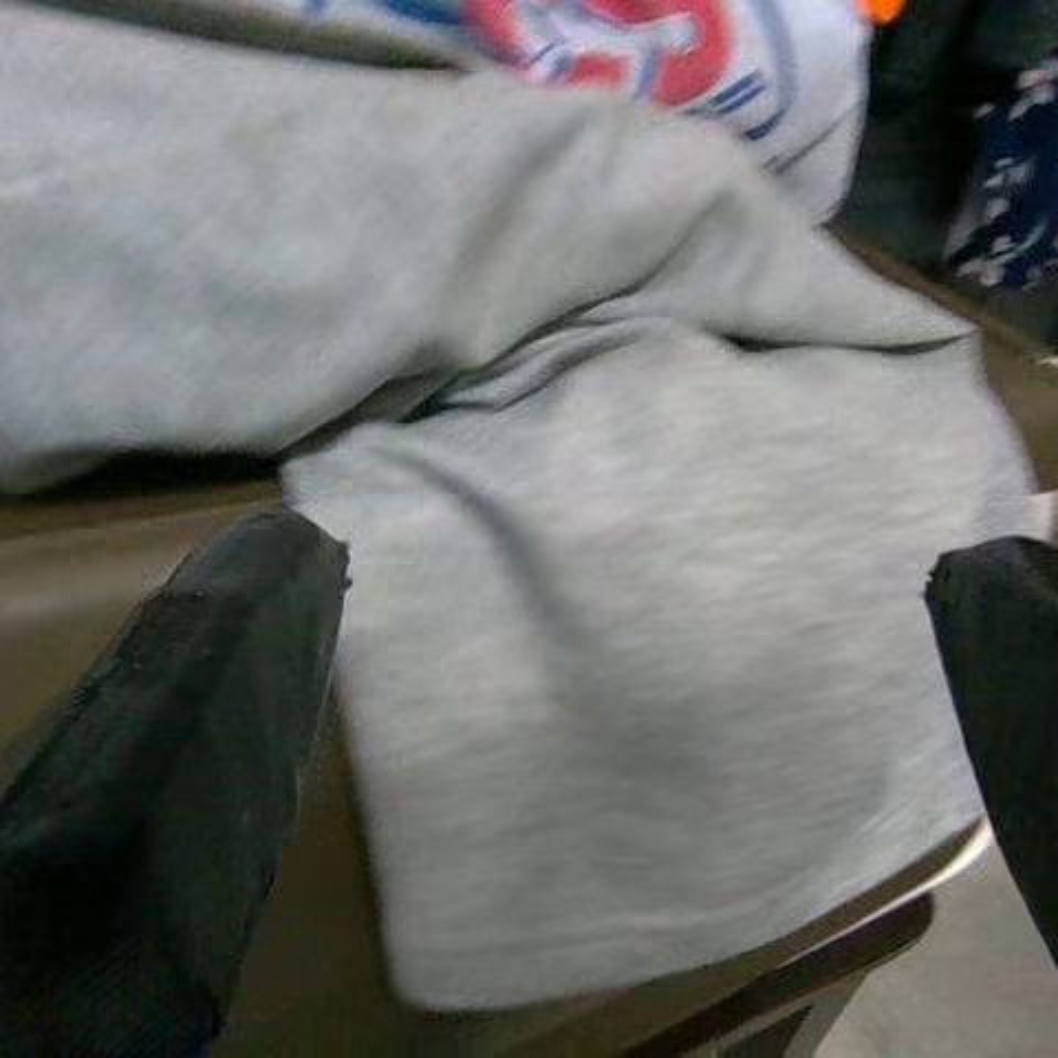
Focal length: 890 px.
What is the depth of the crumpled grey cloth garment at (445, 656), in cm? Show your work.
Actual size: about 20.4 cm
Edge pixels: (445, 1008), (447, 71)
Size in pixels = sqrt((447 - 445)^2 + (1008 - 71)^2) = 937 px
Distance from the camera = focal length * actual size / size in pixels = 890 * 20.4 / 937 = 19.4 cm
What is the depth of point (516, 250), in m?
0.18
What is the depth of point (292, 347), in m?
0.16
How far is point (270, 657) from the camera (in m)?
0.08
